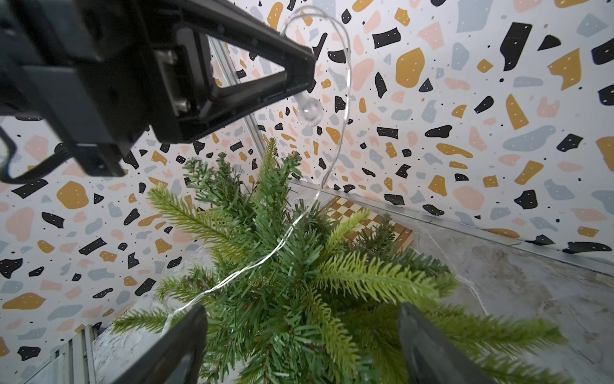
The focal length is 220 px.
How far away does pixel (143, 343) sit from the point where this was shot? (Unit: cm) Roughly 52.1 cm.
Pixel (366, 98) — depth? (Unit: cm) Roughly 51.6 cm.
Given pixel (398, 38) and pixel (133, 176), return the one farther from the camera. Pixel (133, 176).
What's the camera depth reading for pixel (540, 214)? (Unit: cm) Roughly 42.6 cm.
